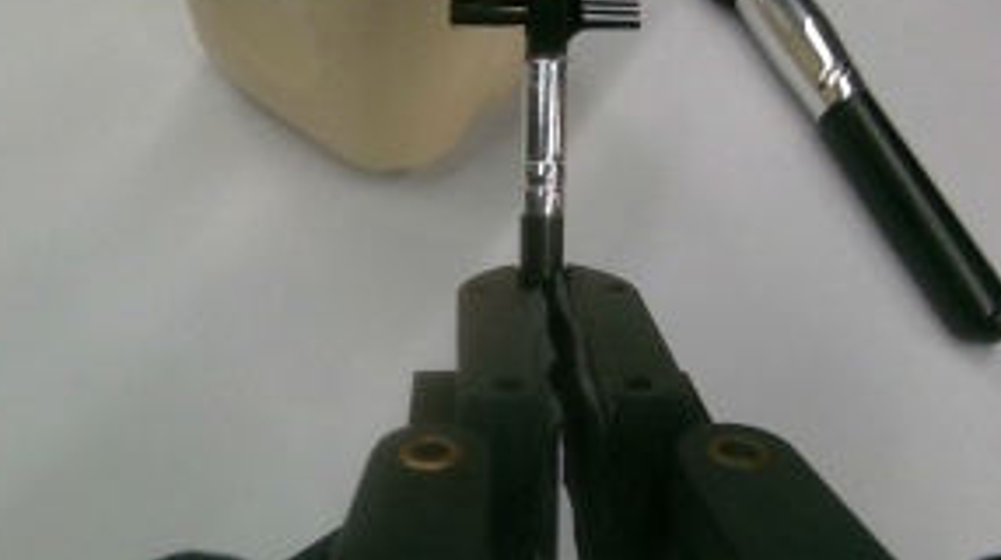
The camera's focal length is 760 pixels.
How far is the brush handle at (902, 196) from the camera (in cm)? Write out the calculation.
True size ≈ 7.8 cm
Endpoints: (841, 104), (998, 340)
Size in pixels = √((998 − 841)² + (340 − 104)²) = 283 px
Distance = focal length × true size / size in pixels = 760 × 7.8 / 283 = 20.9 cm
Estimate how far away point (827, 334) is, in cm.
20.4
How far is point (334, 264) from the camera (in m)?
0.19
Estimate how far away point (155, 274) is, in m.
0.18
